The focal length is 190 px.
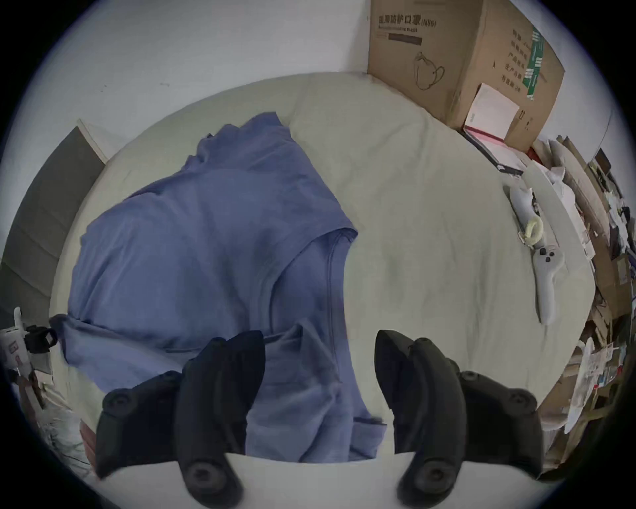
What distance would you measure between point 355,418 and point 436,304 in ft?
0.41

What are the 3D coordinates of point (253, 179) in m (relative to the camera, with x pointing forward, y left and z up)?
(0.226, 0.085, 0.099)

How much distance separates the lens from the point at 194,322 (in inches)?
6.05

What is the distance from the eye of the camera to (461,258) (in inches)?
6.84

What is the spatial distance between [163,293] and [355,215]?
0.24 m

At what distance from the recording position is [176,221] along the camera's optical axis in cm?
20.9

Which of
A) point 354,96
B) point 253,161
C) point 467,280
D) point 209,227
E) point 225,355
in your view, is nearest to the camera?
point 225,355

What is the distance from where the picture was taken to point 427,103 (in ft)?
1.18

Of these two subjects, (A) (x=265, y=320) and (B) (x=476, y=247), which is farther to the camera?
(B) (x=476, y=247)

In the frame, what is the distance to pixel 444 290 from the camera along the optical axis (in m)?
0.16

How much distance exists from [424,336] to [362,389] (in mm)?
72

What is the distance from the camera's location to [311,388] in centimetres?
12.2

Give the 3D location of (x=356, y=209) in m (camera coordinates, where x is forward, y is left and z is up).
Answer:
(0.203, -0.043, 0.051)

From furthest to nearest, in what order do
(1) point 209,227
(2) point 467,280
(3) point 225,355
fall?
(1) point 209,227 → (2) point 467,280 → (3) point 225,355

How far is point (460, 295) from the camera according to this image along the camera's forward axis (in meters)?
0.16

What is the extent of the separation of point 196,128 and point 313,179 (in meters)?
0.43

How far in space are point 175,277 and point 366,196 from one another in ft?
0.80

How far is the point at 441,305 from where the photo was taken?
154 mm

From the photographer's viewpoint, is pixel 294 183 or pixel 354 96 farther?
pixel 354 96

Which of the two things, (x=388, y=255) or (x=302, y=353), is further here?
(x=388, y=255)

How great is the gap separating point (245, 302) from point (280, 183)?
0.459 feet

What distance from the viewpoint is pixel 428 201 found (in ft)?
0.68

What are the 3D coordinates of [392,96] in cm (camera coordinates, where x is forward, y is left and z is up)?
(39.5, -21.9, 46.4)
